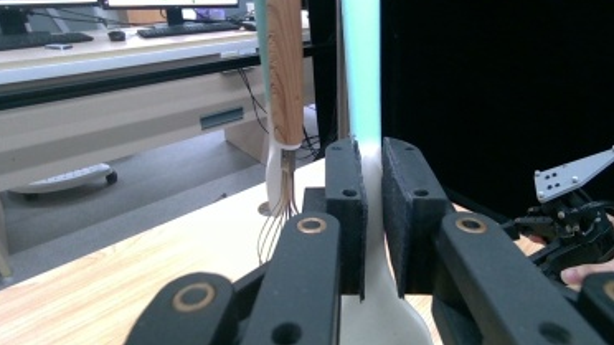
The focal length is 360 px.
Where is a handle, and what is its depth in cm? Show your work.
Pixel: (284, 37)
Opposite edges: (269, 49), (300, 48)
Apparent span = sqrt((300 - 269)**2 + (49 - 48)**2) = 31 px
Physical span ~ 1.7 cm
Depth = focal length * physical span / apparent span = 360 * 1.7 / 31 = 19.7 cm
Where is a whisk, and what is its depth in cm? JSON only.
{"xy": [286, 78], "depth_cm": 19.8}
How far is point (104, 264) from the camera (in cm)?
51.0
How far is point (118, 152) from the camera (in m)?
1.388
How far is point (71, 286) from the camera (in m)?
0.475
